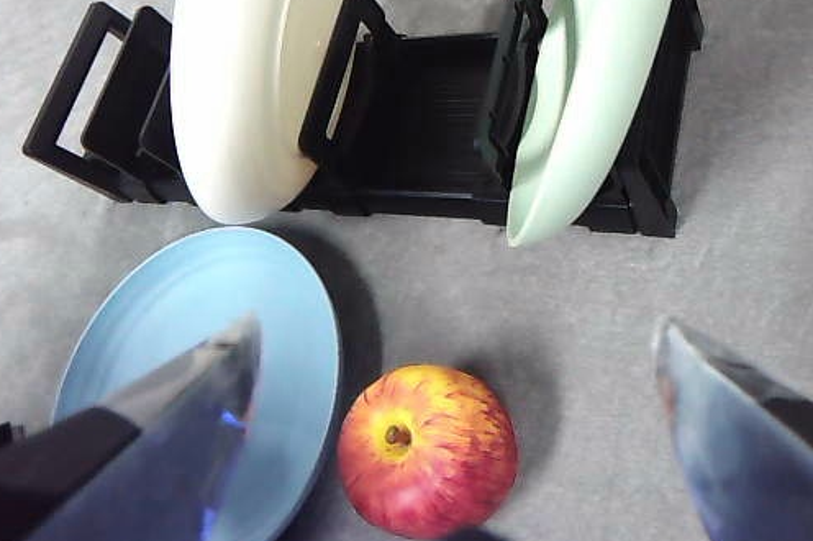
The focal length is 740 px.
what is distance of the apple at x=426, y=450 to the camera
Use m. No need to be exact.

Looks like 0.29 m.

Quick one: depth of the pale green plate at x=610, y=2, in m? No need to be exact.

Estimated at 0.21 m.

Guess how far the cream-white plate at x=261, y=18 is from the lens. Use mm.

304 mm from the camera.

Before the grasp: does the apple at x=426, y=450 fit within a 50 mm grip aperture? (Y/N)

N.

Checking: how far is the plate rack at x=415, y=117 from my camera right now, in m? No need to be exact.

Somewhere near 0.45 m.

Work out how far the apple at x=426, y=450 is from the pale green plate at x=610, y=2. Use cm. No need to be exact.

Approximately 18 cm.

